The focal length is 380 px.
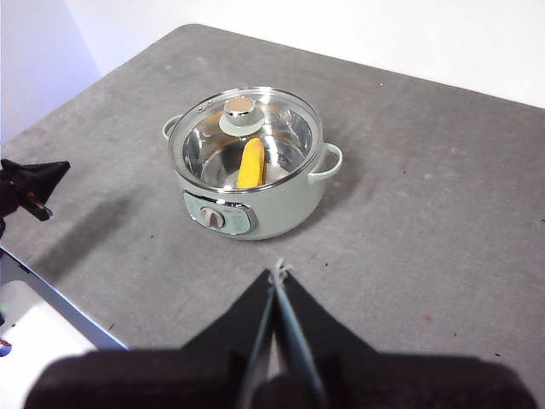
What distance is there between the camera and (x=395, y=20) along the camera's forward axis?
0.801 meters

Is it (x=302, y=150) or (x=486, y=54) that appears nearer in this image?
(x=302, y=150)

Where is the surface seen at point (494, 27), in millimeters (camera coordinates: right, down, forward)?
(396, -324, 708)

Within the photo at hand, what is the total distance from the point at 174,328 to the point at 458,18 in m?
0.744

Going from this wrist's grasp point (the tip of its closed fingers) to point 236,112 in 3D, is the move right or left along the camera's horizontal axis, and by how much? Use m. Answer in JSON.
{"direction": "left", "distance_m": 0.062}

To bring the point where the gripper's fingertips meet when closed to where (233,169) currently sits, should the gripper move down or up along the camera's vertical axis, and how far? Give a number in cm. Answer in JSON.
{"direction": "up", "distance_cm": 9.1}

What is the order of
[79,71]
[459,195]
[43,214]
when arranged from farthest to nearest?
[79,71] > [459,195] > [43,214]

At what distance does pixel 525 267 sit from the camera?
1.811 feet

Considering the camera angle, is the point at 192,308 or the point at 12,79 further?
the point at 12,79

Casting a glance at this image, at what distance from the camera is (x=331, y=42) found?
3.012 ft

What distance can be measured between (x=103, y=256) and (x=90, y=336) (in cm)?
13.1

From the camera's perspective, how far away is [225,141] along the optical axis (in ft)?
2.175

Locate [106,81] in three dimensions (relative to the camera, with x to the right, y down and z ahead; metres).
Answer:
(-0.427, -0.303, 0.957)

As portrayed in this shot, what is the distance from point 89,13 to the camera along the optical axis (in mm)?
1366

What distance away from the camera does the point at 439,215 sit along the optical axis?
622 mm

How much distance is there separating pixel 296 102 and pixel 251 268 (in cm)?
27.6

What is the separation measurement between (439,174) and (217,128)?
1.289ft

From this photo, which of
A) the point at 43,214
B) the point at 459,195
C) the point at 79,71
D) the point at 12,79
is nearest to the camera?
the point at 43,214

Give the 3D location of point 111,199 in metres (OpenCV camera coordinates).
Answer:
(-0.310, -0.006, 0.710)

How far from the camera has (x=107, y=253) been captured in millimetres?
636

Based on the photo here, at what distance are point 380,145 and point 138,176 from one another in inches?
18.40

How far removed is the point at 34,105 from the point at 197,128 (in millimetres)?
1140

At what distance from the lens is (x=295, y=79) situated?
0.891 metres

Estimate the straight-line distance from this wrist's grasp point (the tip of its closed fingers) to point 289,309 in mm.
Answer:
25

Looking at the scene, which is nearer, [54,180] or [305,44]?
[54,180]

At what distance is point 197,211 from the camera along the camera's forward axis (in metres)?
0.566

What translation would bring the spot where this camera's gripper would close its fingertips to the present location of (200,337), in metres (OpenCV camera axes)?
(-0.018, -0.001, -0.040)
